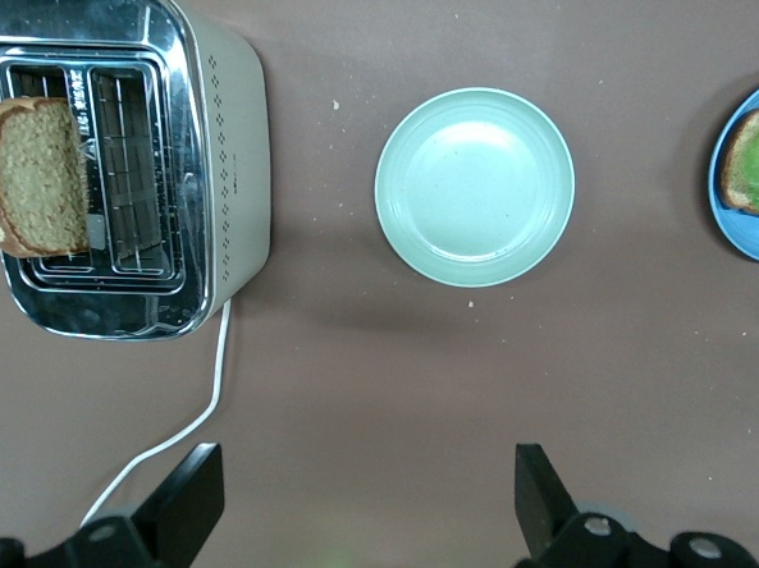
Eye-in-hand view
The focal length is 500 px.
Prompt: If the robot shifts sideways to the camera's right, does it go toward or away from the toaster?
A: away from
B: toward
Response: A

Prompt: If you stood in front of the camera facing into its lens, which hand would be on the side of the toaster: left or right?
A: left
B: right
Response: B

